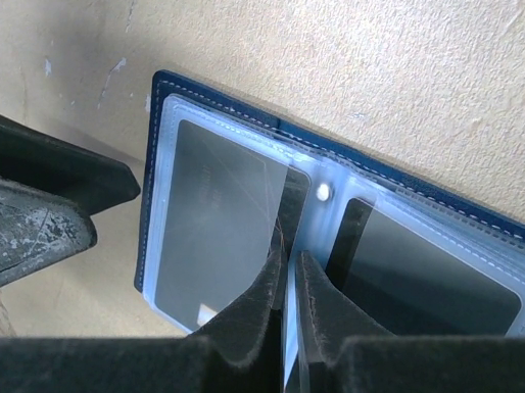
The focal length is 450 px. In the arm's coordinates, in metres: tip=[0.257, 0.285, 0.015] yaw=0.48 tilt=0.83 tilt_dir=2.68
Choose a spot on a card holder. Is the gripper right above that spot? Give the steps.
Card holder: pixel (445, 269)
Going straight down, the gripper lands at: (303, 252)
Gap right in the picture ≈ 0.050 m
Gap up in the picture ≈ 0.005 m (measured parallel to the ground, though from here the point appears below the landing spot)
Picture right, in the arm's axes = (cos(yaw), sin(yaw)) = (cos(0.48), sin(0.48)) = (0.887, 0.462)
Picture up, in the arm's axes = (-sin(yaw), cos(yaw)) = (-0.462, 0.887)
Move = gap right · picture right + gap up · picture up = 0.050 · (0.887, 0.462) + 0.005 · (-0.462, 0.887) = (0.042, 0.028) m
New position = tip + move = (0.257, 0.285) + (0.042, 0.028) = (0.299, 0.313) m
Distance to move = √(0.042² + 0.028²) = 0.050 m
Lined up (within 0.02 m)? 0.050 ≥ 0.02, so no
